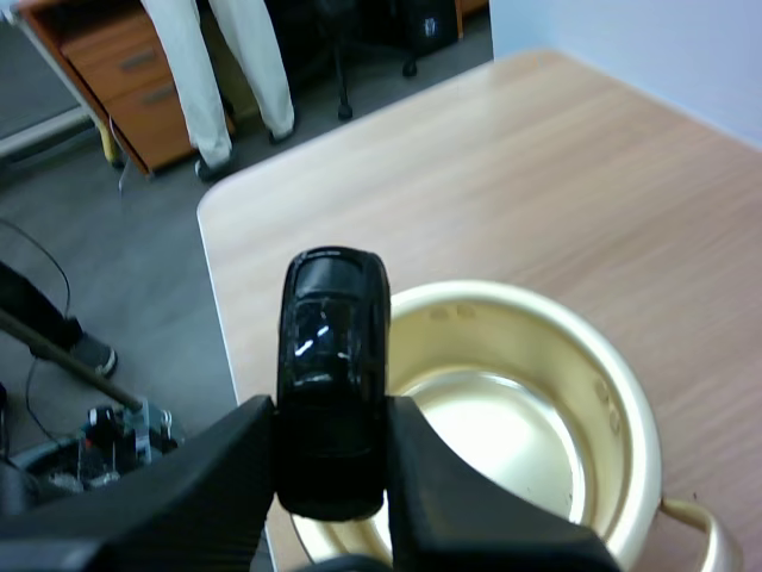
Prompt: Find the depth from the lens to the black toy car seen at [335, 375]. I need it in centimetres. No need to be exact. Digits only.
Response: 11

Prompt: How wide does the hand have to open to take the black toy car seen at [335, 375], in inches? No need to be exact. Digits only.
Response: 1

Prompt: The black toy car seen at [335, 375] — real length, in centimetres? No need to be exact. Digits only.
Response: 7

